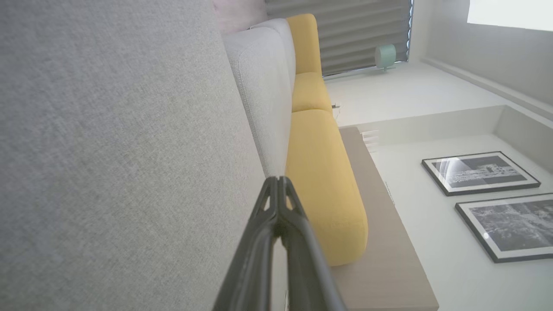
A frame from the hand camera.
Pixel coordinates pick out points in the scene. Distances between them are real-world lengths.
Going straight from the point at (437,113) to the point at (438,21) covers 2.05 m.
As for the point at (56,183) and the point at (438,21), the farther away is the point at (438,21).
Seen from the camera, of the point at (451,160) and the point at (221,172) the further one is the point at (451,160).
